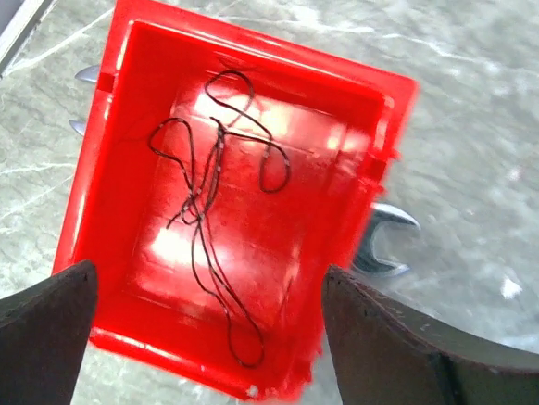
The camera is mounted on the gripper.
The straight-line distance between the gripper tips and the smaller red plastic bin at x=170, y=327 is 10.0 centimetres.
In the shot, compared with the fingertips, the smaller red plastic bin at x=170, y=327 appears lower.
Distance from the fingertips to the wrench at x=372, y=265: 13.3 centimetres.
